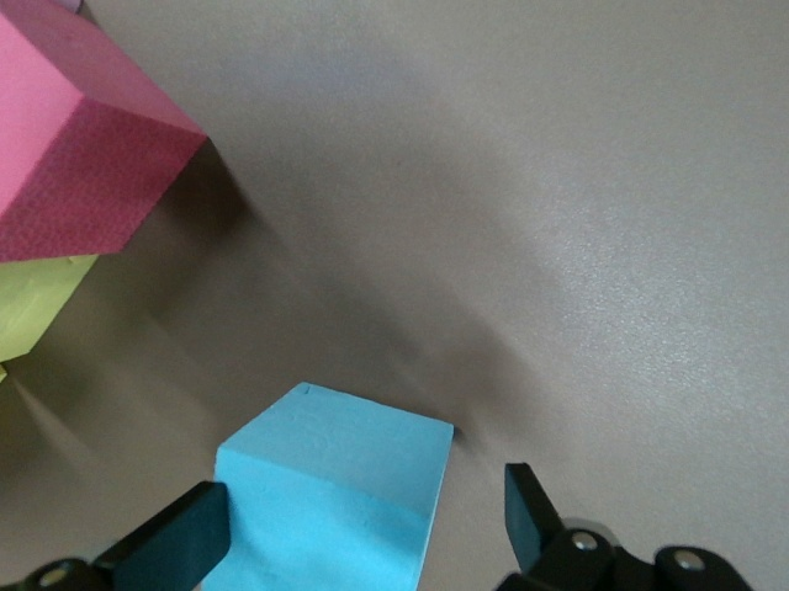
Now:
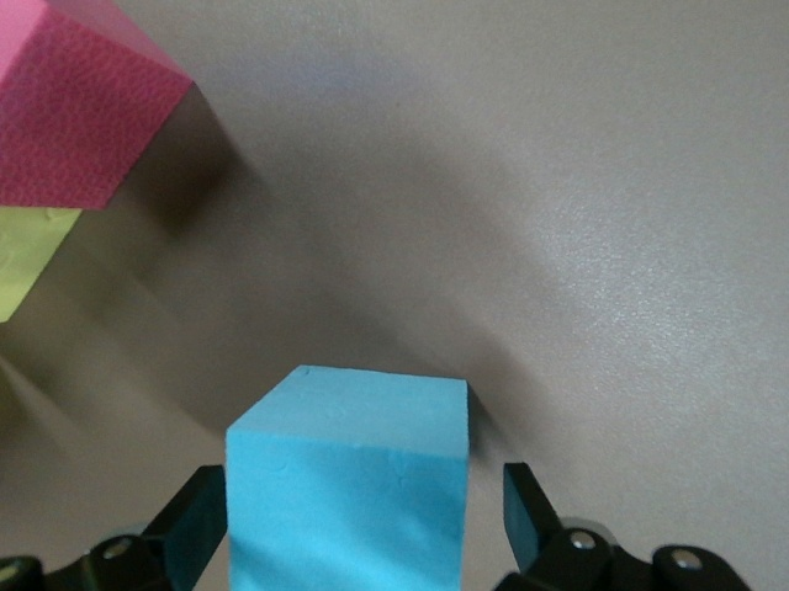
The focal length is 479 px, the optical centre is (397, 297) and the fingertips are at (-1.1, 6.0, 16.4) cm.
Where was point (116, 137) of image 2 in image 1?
[135, 191]
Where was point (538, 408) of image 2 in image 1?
[534, 403]
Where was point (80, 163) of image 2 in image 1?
[102, 216]
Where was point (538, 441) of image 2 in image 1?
[534, 433]
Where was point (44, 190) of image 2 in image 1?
[69, 242]
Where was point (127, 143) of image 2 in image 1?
[145, 195]
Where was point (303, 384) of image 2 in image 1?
[299, 405]
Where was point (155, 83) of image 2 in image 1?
[173, 142]
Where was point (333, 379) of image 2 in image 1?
[328, 403]
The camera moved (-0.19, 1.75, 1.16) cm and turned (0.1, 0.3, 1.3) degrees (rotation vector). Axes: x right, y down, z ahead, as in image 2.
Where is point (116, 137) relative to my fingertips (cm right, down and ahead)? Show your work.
In image 1: (135, 191)
Lens distortion: small
With the camera's turn undone = (135, 191) rotated by (-0.1, -0.3, -1.3) degrees = (129, 198)
Disparity in y = 198 − 137 = 61 px
Pixels from centre = 198 − 297 = -99 px
Depth = (focal length × move down − pixels from centre × move ahead) ÷ disparity = (479 × 1.75 − (-99) × 1.16) ÷ 61 = (838.25 − (-114.84)) ÷ 61 = 953.09 ÷ 61 = 15.6 cm
Right of the camera ≈ -9.3 cm
Down from the camera ≈ -5.3 cm
Offset = (right, down, depth) − fingertips = (-9.3, -5.3, 15.6) − (-1.1, 6.0, 16.4) = (-8.2, -11.3, -0.8) cm
Between the fingers? no
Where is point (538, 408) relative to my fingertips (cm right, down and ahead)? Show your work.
In image 1: (534, 403)
Lens distortion: small
With the camera's turn undone = (534, 403) rotated by (-0.1, -0.3, -1.3) degrees = (534, 401)
Disparity in y = 401 − 408 = -7 px, too small to triangulate
Estimated depth ≈ 16.6 cm
Right of the camera = (x − centre x) × depth ÷ focal length = (538 − 397) × 16.6 ÷ 479 = 4.9 cm
Down from the camera = (y − centre y) × depth ÷ focal length = (408 − 297) × 16.6 ÷ 479 = 3.8 cm
Offset = (right, down, depth) − fingertips = (4.9, 3.8, 16.6) − (-1.1, 6.0, 16.4) = (6.0, -2.2, 0.2) cm
Between the fingers? no
